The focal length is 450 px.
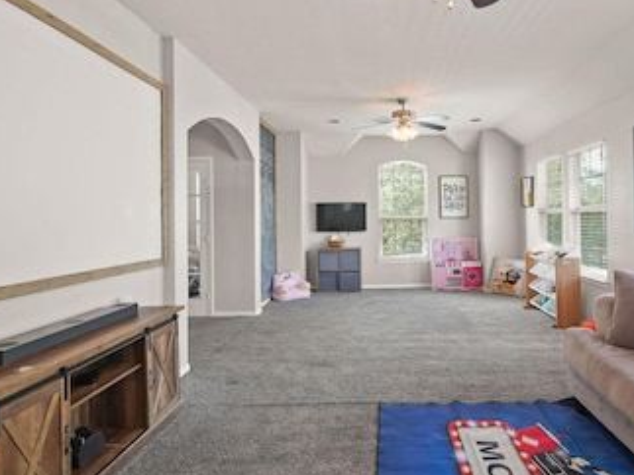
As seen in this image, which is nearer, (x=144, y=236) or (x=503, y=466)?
(x=503, y=466)

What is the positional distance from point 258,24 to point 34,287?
86.9 inches

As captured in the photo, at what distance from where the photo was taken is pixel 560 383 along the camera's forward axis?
3.09 meters

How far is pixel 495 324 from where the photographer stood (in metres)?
4.94

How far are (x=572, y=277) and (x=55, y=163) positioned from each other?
4905mm

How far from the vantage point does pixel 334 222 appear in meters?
8.06

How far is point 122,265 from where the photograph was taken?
3166 millimetres

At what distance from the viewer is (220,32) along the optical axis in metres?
3.48

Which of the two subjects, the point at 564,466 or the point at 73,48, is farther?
the point at 73,48

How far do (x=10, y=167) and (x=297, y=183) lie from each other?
5.32 m

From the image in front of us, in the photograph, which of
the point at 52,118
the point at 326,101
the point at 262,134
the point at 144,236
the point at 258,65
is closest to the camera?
the point at 52,118

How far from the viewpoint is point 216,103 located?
4592 millimetres

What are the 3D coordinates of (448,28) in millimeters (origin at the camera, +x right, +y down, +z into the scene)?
(1040, -1620, 3235)

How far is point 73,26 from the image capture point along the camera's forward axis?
2655mm

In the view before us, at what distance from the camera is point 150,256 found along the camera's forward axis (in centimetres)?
349

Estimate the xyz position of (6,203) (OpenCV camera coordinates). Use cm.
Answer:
(-136, -17, 225)

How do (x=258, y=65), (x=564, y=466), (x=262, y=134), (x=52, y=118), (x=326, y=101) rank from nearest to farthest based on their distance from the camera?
(x=564, y=466)
(x=52, y=118)
(x=258, y=65)
(x=326, y=101)
(x=262, y=134)

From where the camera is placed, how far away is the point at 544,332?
451cm

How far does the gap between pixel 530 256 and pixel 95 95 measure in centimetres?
559

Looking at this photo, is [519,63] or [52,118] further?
[519,63]

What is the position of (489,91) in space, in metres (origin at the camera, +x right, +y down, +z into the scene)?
(2.08, -1.74, 4.92)

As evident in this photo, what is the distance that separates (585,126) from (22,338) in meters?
5.40

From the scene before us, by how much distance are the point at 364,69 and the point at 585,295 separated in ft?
11.9
